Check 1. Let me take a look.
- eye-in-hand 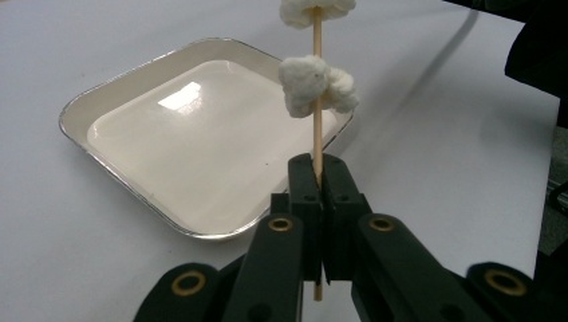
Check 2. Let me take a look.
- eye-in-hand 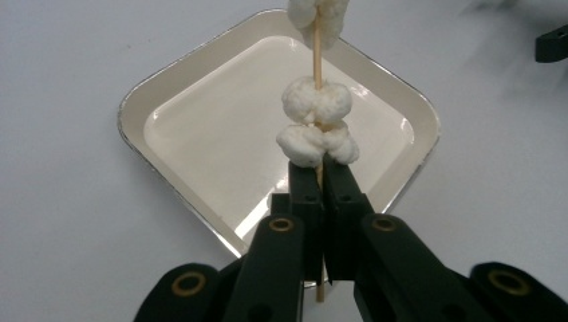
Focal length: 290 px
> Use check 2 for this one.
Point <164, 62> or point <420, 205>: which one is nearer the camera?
point <420, 205>
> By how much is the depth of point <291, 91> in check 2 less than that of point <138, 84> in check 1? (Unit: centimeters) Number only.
12
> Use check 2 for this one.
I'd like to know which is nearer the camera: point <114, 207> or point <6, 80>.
point <114, 207>
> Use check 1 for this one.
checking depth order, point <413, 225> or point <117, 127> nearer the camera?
point <413, 225>
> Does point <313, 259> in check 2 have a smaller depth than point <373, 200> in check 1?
Yep
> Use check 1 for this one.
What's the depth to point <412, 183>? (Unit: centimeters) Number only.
19
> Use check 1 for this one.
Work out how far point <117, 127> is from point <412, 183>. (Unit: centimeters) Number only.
20
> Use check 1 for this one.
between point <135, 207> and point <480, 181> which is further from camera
point <480, 181>
